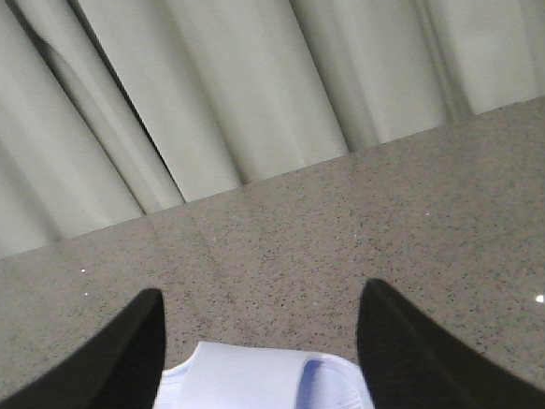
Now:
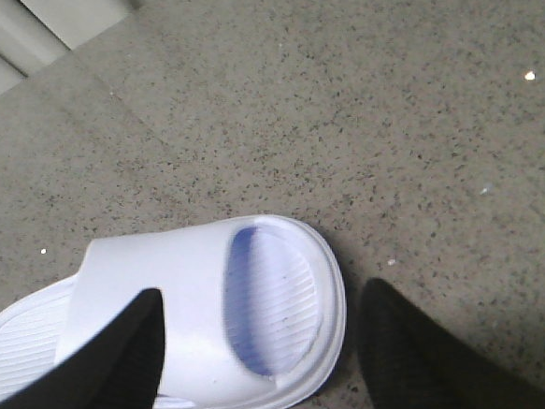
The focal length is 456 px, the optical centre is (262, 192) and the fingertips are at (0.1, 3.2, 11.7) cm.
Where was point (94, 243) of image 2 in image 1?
[202, 343]
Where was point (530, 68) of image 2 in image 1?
[541, 294]
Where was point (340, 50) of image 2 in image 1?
[401, 249]
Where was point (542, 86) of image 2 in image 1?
out of view
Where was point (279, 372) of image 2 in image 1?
out of view
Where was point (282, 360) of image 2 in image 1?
out of view
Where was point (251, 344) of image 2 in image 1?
out of view
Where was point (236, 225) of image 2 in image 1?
[308, 355]
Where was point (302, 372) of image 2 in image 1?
out of view
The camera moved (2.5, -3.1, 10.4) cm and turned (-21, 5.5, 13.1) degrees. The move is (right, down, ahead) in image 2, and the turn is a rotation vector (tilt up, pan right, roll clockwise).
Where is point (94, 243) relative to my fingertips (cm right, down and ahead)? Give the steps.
Match in image 1: (202, 343)
Lens distortion: small
Without the rotation = (202, 343) rotated by (21, -5.5, -13.1) degrees = (177, 187)
Shift in x = 177 - 94 = 83 px
Pixels from centre = 177 - 262 = -85 px
Depth = (focal length * move right - pixels from centre * move ahead) / shift = (456 * 2.5 - (-85) * 10.4) / 83 = (1140 - (-884)) / 83 = 2024 / 83 = 24.4 cm
Right of the camera = (x - centre x) * depth / focal length = (94 - 262) * 24.4 / 456 = -9.0 cm
Down from the camera = (y - centre y) * depth / focal length = (243 - 192) * 24.4 / 456 = 2.7 cm
From the fingertips = (right, down, depth) - fingertips = (-9.0, 2.7, 24.4) - (0.1, 3.2, 11.7) = (-9.1, -0.5, 12.7) cm
If I closed now, would that point be between the fingertips? no
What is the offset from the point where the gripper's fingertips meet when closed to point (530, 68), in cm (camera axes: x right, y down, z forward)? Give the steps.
Match in image 1: (541, 294)
Lens distortion: small
Without the rotation = (541, 294) rotated by (21, -5.5, -13.1) degrees = (483, 67)
Shift in x = 483 - 530 = -47 px
Pixels from centre = 483 - 262 = 221 px
Depth = (focal length * move right - pixels from centre * move ahead) / shift = (456 * 2.5 - 221 * 10.4) / (-47) = (1140 - 2298.4) / (-47) = -1158.4 / (-47) = 24.6 cm
Right of the camera: about 14.2 cm
Down from the camera: about -6.6 cm
From the fingertips = (right, down, depth) - fingertips = (14.2, -6.6, 24.6) - (0.1, 3.2, 11.7) = (14.1, -9.8, 12.9) cm
If I closed now, would that point be between the fingertips? no
